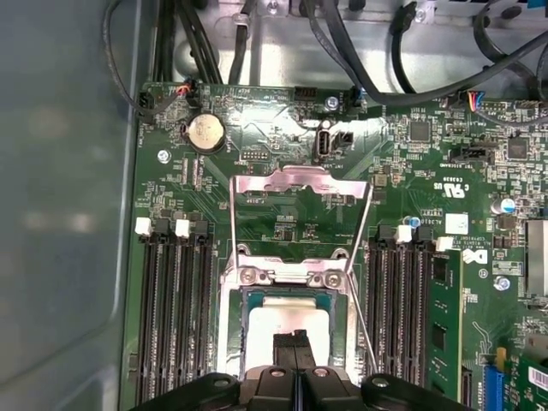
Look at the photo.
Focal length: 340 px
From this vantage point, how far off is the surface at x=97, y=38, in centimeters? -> About 15.0 cm
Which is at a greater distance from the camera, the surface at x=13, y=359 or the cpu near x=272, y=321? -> The cpu near x=272, y=321
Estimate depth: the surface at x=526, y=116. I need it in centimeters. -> About 19.8 cm
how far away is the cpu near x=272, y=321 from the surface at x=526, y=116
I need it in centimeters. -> About 18.9 cm
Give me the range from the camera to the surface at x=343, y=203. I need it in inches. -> About 7.6 in
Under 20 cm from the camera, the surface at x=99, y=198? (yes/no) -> Yes
